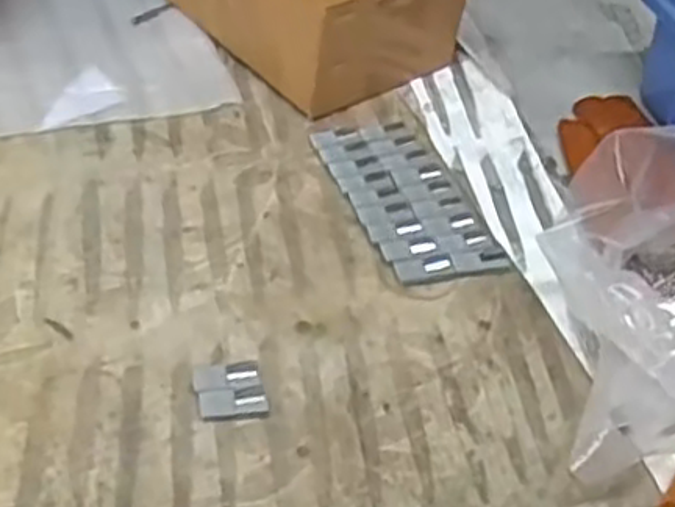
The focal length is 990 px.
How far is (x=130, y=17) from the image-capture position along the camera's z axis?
626mm

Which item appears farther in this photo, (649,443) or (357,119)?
(357,119)

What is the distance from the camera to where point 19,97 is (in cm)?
55.4

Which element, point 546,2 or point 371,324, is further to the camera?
point 546,2

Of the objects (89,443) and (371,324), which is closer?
(89,443)

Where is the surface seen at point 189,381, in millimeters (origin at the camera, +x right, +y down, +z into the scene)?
(-63, 54, 426)

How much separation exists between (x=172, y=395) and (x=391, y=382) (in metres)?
0.095

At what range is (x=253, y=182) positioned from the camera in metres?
0.527

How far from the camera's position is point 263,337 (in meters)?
0.448

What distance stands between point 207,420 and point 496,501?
123 mm

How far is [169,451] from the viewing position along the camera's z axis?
0.402 m

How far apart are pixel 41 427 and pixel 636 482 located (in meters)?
0.243

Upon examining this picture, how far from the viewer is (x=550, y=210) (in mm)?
533

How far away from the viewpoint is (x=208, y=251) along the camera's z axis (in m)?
0.488

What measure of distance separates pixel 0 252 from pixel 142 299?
0.076 meters

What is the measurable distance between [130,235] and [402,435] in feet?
0.566

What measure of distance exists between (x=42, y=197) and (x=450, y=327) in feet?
0.709

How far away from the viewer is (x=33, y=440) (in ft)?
1.320

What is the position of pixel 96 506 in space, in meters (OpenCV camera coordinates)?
(-0.092, 0.096, 0.383)

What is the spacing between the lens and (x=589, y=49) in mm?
663

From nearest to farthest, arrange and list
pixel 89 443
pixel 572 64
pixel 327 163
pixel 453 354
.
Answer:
pixel 89 443, pixel 453 354, pixel 327 163, pixel 572 64

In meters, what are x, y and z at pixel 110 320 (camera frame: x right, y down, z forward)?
(-0.102, 0.030, 0.449)

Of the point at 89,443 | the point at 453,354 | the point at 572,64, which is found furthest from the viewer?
the point at 572,64
